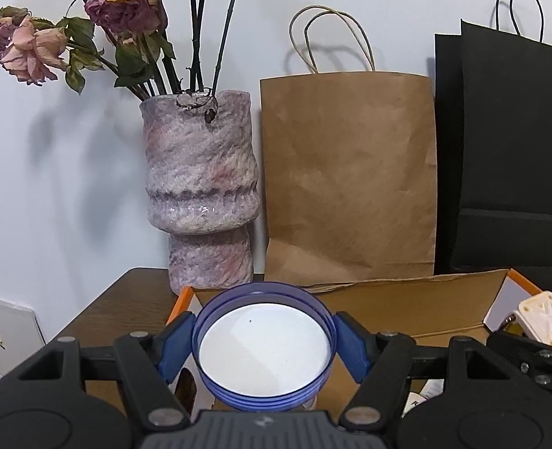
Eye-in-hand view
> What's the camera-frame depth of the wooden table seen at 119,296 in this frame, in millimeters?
405 mm
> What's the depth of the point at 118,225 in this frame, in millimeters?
507 mm
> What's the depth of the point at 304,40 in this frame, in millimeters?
383 mm
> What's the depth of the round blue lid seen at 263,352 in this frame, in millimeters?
137 mm
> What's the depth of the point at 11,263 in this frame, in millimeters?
585 mm
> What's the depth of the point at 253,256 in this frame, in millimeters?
456 mm
